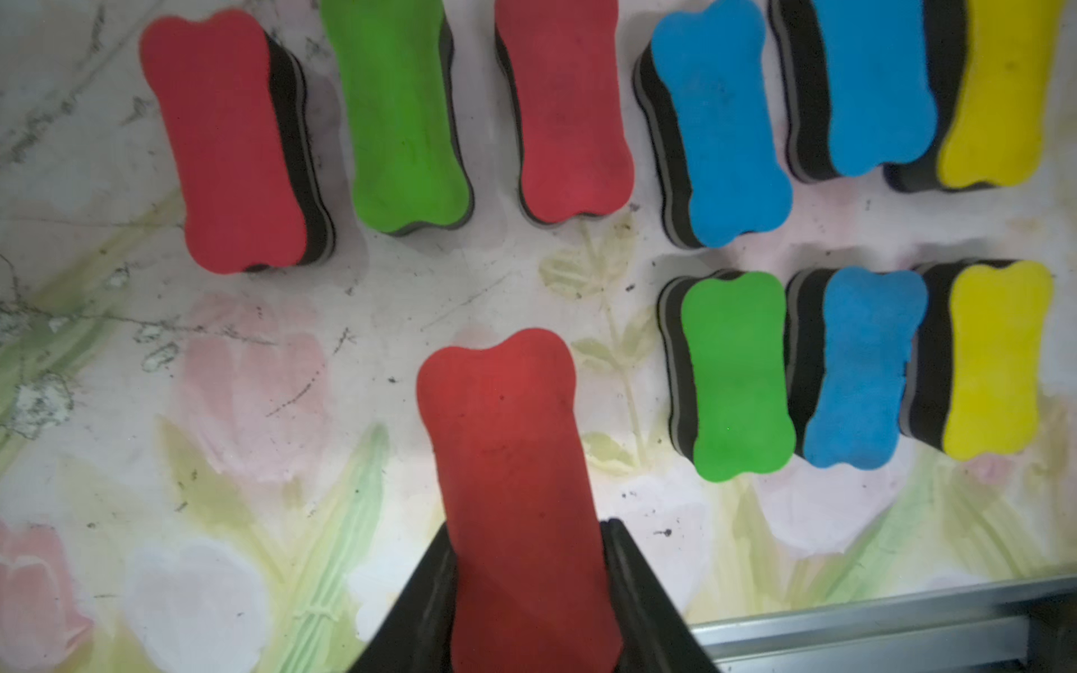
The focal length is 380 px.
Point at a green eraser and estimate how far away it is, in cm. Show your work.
Location: (390, 38)
Edge pixels: (347, 119), (451, 105)
Size in pixels = sqrt((451 - 347)^2 + (119 - 105)^2) = 105 px
True size: about 3.2 cm
Distance = focal length * true size / size in pixels = 380 * 3.2 / 105 = 11.6 cm
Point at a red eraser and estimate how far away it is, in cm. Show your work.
Location: (536, 620)
Edge pixels: (446, 517), (591, 498)
Size in pixels = sqrt((591 - 446)^2 + (517 - 498)^2) = 146 px
True size: about 3.2 cm
Distance = focal length * true size / size in pixels = 380 * 3.2 / 146 = 8.3 cm
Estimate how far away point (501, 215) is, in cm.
14.3
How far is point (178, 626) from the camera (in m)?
0.160
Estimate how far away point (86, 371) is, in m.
0.144
